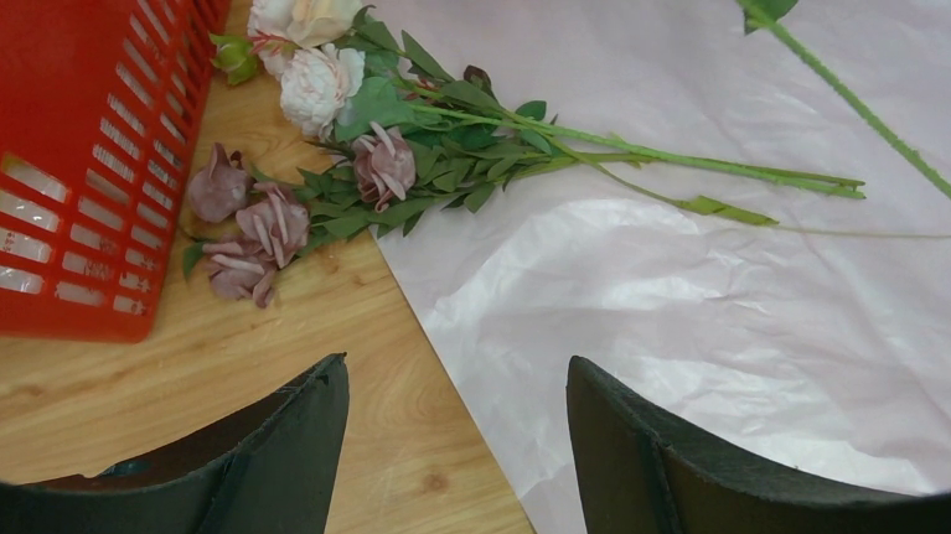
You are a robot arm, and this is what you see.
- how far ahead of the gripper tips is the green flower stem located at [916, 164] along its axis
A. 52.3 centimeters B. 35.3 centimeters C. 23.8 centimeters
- C
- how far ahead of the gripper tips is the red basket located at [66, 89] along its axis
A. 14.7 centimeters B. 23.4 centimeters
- A
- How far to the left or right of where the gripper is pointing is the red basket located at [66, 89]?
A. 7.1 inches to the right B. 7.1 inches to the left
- B
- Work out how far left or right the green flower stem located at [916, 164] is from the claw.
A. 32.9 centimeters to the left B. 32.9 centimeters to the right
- B
